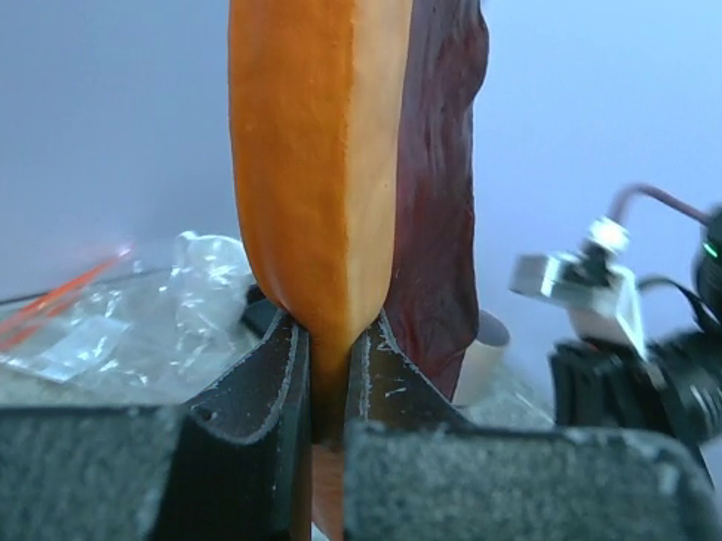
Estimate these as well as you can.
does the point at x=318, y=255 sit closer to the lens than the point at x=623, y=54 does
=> yes
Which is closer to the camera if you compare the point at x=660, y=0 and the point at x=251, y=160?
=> the point at x=251, y=160
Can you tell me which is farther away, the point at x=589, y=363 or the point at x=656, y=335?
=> the point at x=656, y=335
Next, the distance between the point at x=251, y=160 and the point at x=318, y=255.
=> 2.0 cm
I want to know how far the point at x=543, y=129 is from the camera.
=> 87.8 cm
